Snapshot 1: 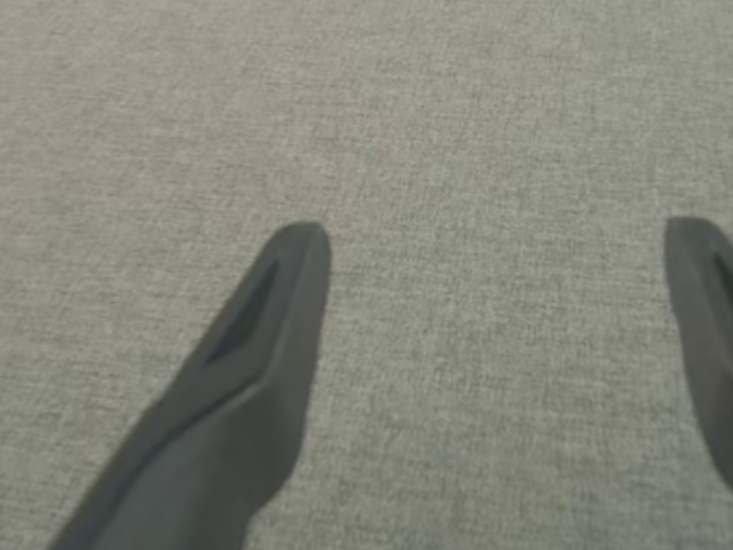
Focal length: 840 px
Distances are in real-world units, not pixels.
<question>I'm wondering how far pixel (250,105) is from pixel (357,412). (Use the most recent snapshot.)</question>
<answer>approximately 0.108 m</answer>
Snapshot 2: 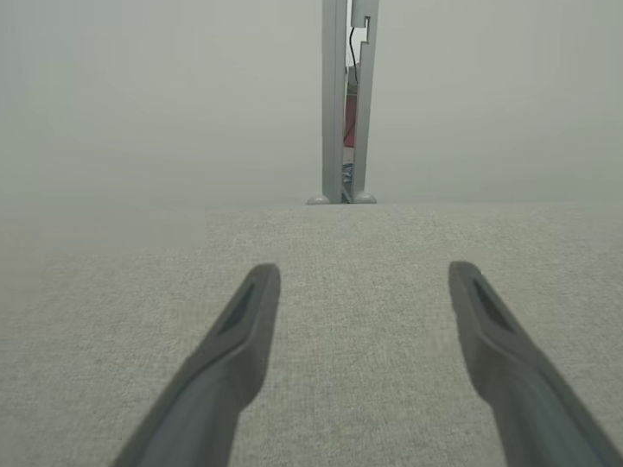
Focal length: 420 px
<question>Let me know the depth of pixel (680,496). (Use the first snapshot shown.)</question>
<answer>approximately 0.146 m</answer>
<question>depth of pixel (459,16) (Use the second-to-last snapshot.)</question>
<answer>approximately 0.265 m</answer>
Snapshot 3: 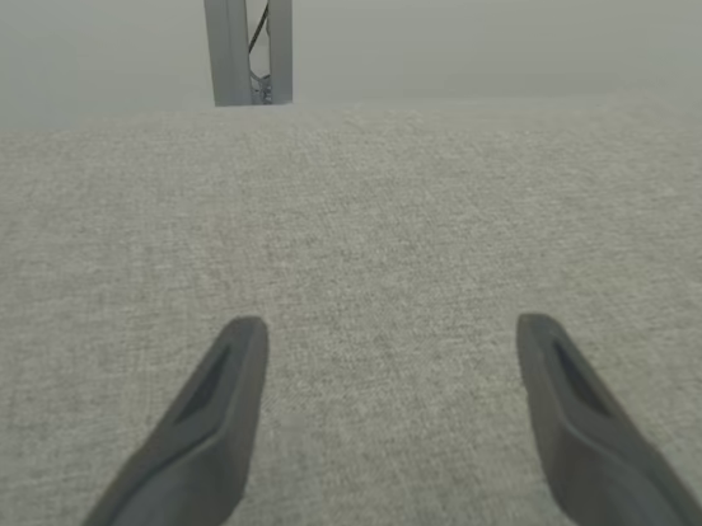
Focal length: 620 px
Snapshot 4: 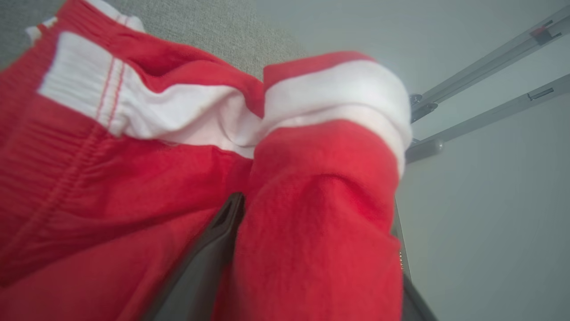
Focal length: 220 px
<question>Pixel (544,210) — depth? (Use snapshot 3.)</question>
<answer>approximately 0.199 m</answer>
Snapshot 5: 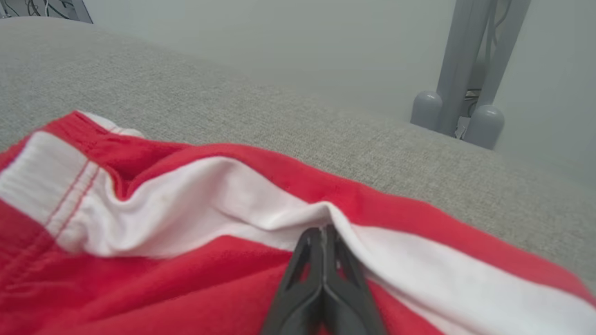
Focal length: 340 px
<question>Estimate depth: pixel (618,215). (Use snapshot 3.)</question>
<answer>approximately 0.197 m</answer>
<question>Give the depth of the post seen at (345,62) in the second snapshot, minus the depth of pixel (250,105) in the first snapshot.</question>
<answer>0.352 m</answer>
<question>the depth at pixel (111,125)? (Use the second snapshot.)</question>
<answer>approximately 0.632 m</answer>
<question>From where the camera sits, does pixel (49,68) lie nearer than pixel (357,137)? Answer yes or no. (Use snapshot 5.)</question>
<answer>no</answer>
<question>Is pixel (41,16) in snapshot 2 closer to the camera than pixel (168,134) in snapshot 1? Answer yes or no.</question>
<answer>no</answer>
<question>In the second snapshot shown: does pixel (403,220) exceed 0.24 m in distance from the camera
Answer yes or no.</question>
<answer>yes</answer>
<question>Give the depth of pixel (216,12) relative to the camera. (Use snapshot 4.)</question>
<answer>approximately 0.180 m</answer>
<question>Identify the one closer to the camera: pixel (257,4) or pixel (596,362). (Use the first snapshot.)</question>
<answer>pixel (596,362)</answer>
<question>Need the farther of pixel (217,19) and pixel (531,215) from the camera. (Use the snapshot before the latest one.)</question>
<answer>pixel (531,215)</answer>
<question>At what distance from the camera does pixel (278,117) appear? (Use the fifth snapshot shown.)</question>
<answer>approximately 0.200 m</answer>
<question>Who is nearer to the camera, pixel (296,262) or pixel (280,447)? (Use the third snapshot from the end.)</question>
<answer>pixel (280,447)</answer>
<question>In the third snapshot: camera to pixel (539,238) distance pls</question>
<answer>approximately 0.184 m</answer>
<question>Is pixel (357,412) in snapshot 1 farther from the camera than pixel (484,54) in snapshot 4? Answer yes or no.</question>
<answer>no</answer>
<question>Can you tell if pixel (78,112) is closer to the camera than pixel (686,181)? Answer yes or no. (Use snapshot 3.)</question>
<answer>no</answer>
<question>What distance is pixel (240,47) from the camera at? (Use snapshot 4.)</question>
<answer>approximately 0.177 m</answer>
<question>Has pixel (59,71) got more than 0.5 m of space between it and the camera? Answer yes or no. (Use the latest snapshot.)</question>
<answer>no</answer>
